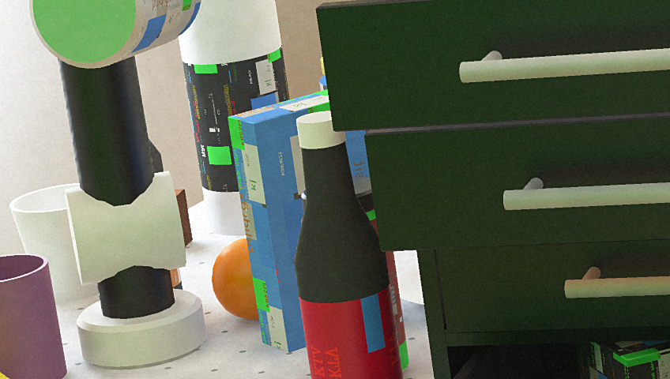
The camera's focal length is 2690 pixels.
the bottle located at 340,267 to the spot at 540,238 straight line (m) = 0.2
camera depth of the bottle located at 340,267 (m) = 1.7
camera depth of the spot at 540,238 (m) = 1.5
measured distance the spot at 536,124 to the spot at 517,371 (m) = 0.3
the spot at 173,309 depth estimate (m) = 2.0
